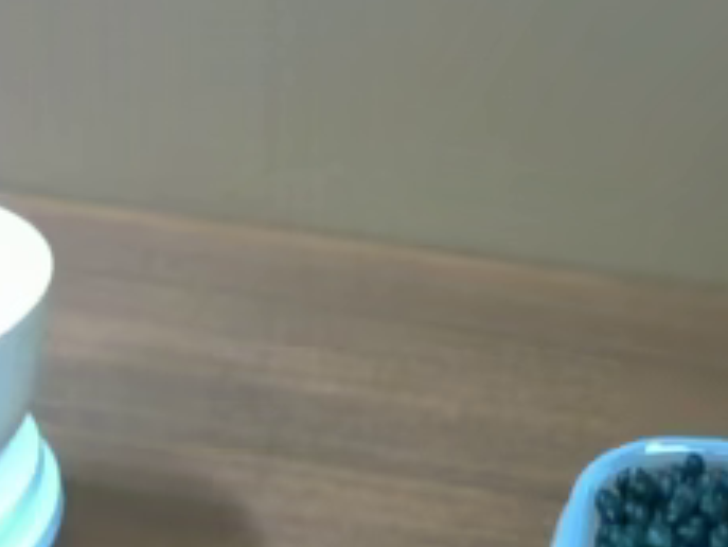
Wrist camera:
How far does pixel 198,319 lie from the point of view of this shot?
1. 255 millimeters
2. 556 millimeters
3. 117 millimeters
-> 2.
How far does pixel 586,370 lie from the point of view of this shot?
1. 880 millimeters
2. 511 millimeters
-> 2.
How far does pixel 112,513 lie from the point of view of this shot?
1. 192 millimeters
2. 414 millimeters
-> 2.
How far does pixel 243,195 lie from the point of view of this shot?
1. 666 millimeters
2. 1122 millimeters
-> 1.
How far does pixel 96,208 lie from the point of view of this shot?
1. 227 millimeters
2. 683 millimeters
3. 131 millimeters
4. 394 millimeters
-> 2.
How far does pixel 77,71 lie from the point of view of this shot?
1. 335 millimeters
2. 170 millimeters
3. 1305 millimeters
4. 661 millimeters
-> 4.
